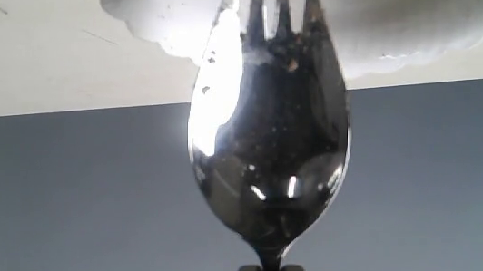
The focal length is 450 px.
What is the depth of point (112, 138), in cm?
72.1
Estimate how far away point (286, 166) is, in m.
0.109
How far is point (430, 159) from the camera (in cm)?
66.5
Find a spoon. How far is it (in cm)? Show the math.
Pixel: (270, 118)
Edges: (269, 38), (269, 269)
Size in pixels = 269 − 38 = 231 px
True size ≈ 5.7 cm
Depth = focal length × true size ÷ size in pixels = 450 × 5.7 ÷ 231 = 11.1 cm
